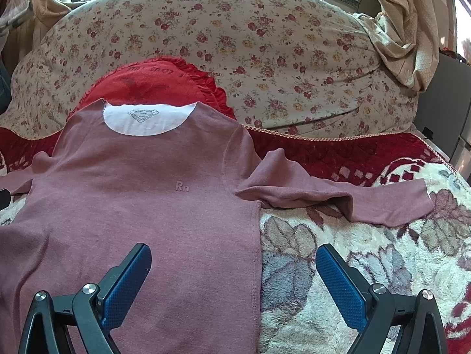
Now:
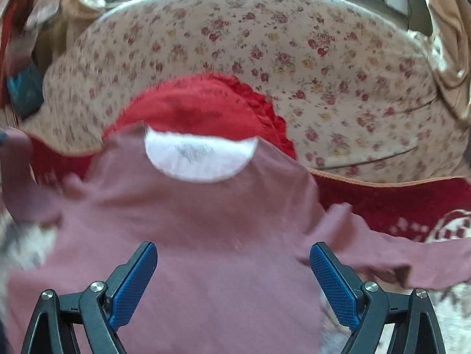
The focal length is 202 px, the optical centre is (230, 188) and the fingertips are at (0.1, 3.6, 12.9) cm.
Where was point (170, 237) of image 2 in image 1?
[124, 184]
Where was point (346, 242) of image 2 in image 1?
[282, 181]
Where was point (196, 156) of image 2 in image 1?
[145, 118]
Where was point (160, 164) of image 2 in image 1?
[116, 127]
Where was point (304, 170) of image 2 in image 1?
[240, 126]
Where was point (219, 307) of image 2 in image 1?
[163, 231]
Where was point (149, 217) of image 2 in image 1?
[107, 170]
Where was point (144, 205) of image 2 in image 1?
[102, 162]
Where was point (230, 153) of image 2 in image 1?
[173, 114]
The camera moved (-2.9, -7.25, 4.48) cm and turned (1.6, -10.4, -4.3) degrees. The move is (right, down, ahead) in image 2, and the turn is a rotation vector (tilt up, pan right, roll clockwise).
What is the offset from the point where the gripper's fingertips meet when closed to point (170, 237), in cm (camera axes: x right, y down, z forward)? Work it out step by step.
Same point in image 1: (124, 184)
Lens distortion: too large to triangulate
Estimated depth ≈ 25.2 cm
Right of the camera ≈ -7.8 cm
Down from the camera ≈ 6.5 cm
From the fingertips = (right, down, depth) - fingertips = (-7.8, 6.5, 25.2) - (0.1, 3.6, 12.9) = (-7.9, 2.9, 12.3) cm
Would the fingertips close on that exact spot? no
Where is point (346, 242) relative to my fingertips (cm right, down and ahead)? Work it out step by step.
Same point in image 1: (282, 181)
Lens distortion: too large to triangulate
Estimated depth ≈ 25.2 cm
Right of the camera ≈ 17.0 cm
Down from the camera ≈ 7.9 cm
From the fingertips = (right, down, depth) - fingertips = (17.0, 7.9, 25.2) - (0.1, 3.6, 12.9) = (16.9, 4.3, 12.3) cm
Would the fingertips close on that exact spot? no
